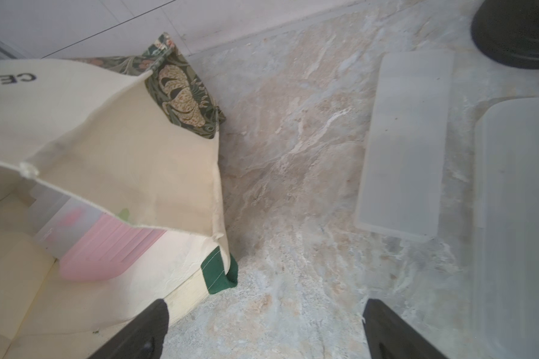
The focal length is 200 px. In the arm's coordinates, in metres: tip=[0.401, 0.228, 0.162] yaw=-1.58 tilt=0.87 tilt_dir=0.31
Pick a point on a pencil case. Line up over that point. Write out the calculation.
Pencil case: pixel (110, 248)
Where the gripper would land: (313, 286)
Offset right in the picture ≈ -0.261 m
Offset up in the picture ≈ 0.039 m
Picture right, in the arm's axes = (cos(yaw), sin(yaw)) = (cos(-1.58), sin(-1.58)) = (-0.009, -1.000)
Picture up, in the arm's axes = (-sin(yaw), cos(yaw)) = (1.000, -0.009)
Move = offset right · picture right + offset up · picture up = -0.261 · (-0.009, -1.000) + 0.039 · (1.000, -0.009) = (0.041, 0.261) m
Target = tip + move = (0.401, 0.228) + (0.041, 0.261) = (0.442, 0.489) m
Length of the move = √(0.041² + 0.261²) = 0.264 m
Lined up before moving (within 0.02 m)? 0.264 ≥ 0.02, so no
